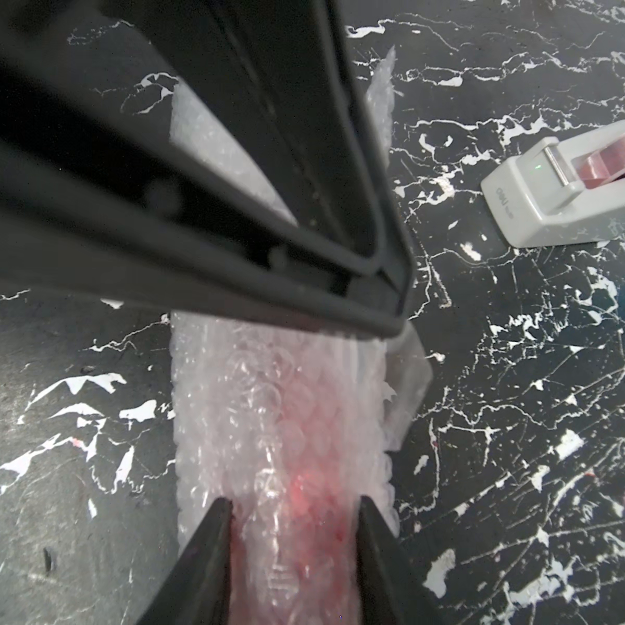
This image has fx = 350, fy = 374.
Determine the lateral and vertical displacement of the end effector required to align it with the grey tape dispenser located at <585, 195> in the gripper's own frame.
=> 17.5 cm to the right, 5.4 cm up
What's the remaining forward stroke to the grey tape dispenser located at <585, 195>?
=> 16.0 cm
